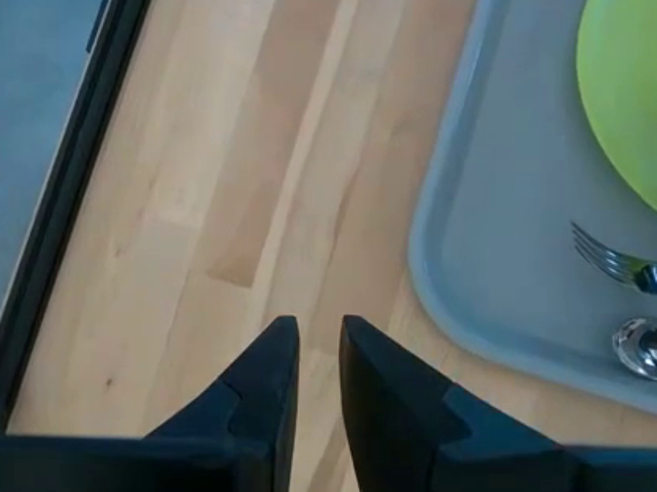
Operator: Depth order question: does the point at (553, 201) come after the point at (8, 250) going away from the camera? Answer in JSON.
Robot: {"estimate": false}
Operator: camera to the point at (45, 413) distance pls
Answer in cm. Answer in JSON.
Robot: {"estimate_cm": 34.7}
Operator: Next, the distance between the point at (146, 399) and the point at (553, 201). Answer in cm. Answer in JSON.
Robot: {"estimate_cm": 29.7}
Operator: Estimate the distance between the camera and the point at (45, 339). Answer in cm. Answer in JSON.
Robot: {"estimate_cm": 35.6}
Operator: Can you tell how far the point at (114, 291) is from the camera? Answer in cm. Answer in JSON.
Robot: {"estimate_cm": 35.7}
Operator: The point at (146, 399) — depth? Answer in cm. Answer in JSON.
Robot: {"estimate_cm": 34.3}
